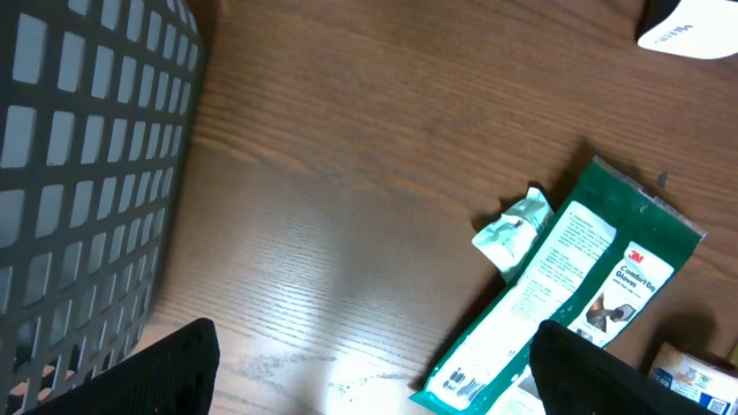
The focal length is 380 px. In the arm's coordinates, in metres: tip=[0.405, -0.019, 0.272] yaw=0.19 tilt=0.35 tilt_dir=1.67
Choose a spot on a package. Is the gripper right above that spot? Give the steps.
Package: at (503, 241)
Spot straight below the gripper: (358, 210)
Error right in the image ≈ 0.138 m
Error up in the image ≈ -0.024 m
Image right, in the arm's axes = (cos(yaw), sin(yaw)) = (cos(0.19), sin(0.19)) = (0.982, 0.189)
Image up, in the arm's axes = (-sin(yaw), cos(yaw)) = (-0.189, 0.982)
Move = error right × image right + error up × image up = 0.138 × (0.982, 0.189) + (-0.024) × (-0.189, 0.982) = (0.140, 0.003) m
New position = tip + move = (0.405, -0.019) + (0.140, 0.003) = (0.545, -0.016) m
Length of the move = √(0.140² + 0.003²) = 0.140 m
Lined up (within 0.02 m)? 0.140 ≥ 0.02, so no
